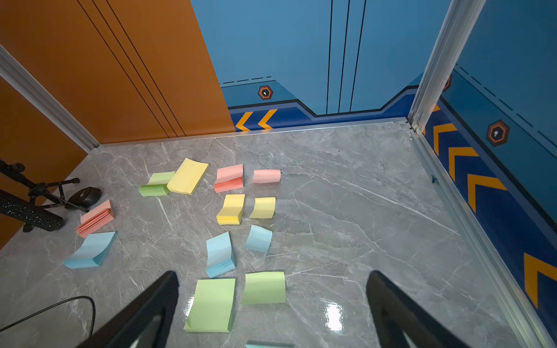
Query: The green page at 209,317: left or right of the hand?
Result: For the green page at 209,317, it's left.
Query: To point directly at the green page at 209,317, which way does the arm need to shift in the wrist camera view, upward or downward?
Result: Down, in the camera frame.
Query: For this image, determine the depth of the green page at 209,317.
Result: It's about 33.6 cm away.
